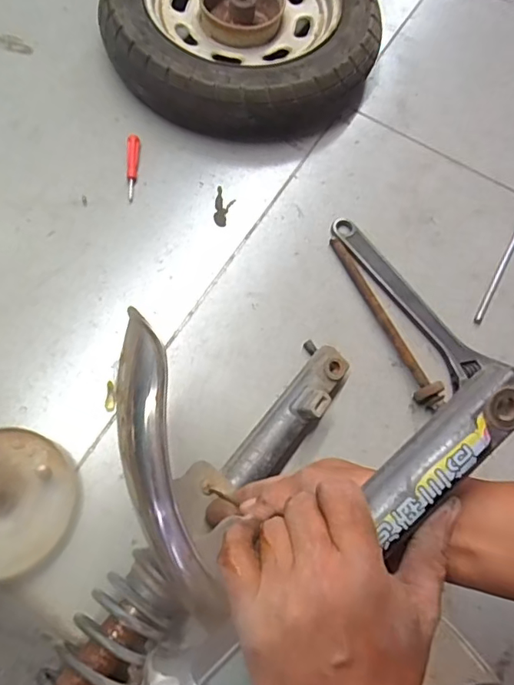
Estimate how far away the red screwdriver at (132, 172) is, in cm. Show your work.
Edges: (133, 134), (132, 202)
True size across the line of sight ≈ 8.8 cm
Apparent size = sqrt((133 - 132)^2 + (202 - 134)^2) = 68 px
Focal length ≈ 510 px
Depth = focal length * true size / apparent size = 510 * 8.8 / 68 = 66.0 cm
